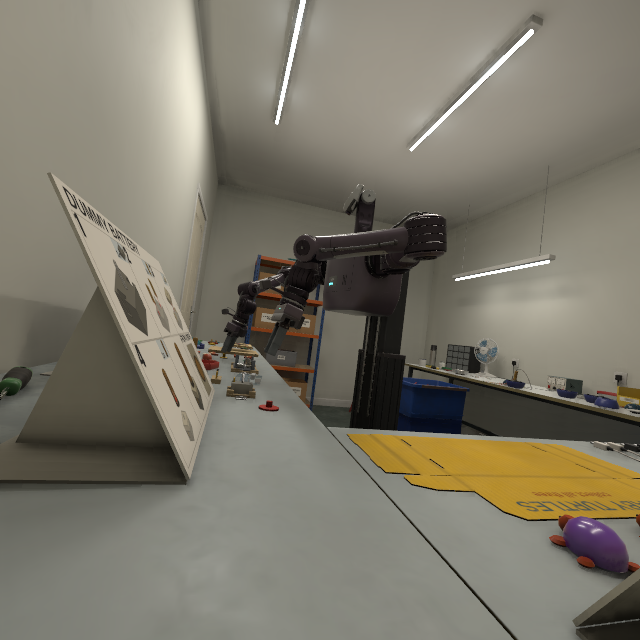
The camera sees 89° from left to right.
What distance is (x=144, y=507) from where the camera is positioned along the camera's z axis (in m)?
0.26

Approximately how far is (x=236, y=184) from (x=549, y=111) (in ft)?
10.63

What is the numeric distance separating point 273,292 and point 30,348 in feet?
10.58

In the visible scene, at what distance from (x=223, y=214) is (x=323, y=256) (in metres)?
3.78

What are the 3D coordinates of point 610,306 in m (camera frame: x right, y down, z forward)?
(2.272, -0.106, 2.544)

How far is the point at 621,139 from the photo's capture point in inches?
95.95

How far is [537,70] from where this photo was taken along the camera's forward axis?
76.96 inches

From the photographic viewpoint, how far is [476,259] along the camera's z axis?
13.372 feet

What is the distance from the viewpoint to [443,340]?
448.7 centimetres

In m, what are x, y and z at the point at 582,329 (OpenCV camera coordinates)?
(2.198, 0.080, 2.724)

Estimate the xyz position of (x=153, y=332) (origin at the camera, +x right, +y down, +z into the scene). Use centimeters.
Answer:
(-20.5, 1.5, 40.0)

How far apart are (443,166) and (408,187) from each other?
53.7cm

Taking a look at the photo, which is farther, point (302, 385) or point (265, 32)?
point (302, 385)

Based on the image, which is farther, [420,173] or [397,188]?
[397,188]

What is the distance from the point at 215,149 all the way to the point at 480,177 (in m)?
2.68

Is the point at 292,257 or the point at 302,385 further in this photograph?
the point at 292,257

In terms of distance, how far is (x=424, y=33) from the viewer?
5.962ft

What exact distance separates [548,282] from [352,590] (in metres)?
3.63

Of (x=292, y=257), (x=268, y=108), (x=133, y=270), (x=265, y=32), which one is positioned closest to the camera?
(x=133, y=270)

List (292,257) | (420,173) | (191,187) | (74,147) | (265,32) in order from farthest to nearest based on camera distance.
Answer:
(292,257) > (420,173) > (191,187) > (265,32) > (74,147)

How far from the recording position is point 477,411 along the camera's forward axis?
3714 millimetres

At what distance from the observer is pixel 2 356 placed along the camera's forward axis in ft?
2.14

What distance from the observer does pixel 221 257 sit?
4158mm
